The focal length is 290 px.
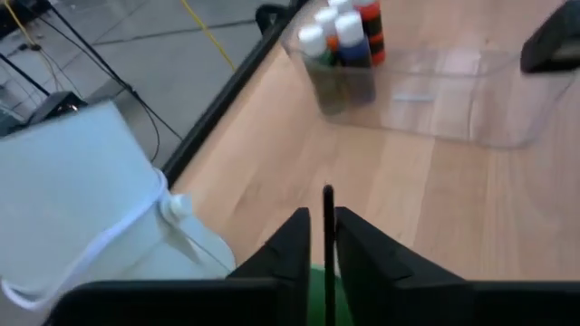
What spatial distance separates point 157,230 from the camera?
18.9 cm

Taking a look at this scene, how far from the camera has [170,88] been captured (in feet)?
8.058

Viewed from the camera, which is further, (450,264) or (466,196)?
(466,196)

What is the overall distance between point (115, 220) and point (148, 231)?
22 millimetres

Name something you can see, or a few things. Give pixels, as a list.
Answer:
- thin dark brush (328, 213)

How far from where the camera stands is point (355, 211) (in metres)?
0.277

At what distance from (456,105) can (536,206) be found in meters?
0.101

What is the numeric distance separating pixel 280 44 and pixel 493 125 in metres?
0.393

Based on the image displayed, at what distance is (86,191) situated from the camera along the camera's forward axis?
0.510ft

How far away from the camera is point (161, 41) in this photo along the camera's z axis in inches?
128.65

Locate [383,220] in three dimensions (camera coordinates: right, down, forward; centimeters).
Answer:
(8.2, 4.9, 26.3)

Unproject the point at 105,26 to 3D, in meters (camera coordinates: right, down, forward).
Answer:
(-2.621, -1.958, 4.072)

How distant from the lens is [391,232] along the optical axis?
0.254 m

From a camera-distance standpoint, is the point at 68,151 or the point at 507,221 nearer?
the point at 68,151

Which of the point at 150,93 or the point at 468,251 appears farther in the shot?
the point at 150,93

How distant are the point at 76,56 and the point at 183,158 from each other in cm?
388.3

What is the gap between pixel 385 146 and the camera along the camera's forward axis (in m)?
0.314

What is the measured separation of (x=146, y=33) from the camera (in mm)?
3602
